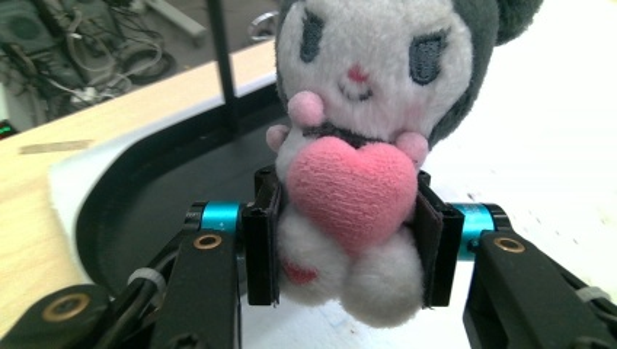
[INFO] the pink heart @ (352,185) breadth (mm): 32
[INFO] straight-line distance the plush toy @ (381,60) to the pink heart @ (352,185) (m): 0.032
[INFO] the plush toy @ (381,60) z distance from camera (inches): 3.1
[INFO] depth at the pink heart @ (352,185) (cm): 7.6
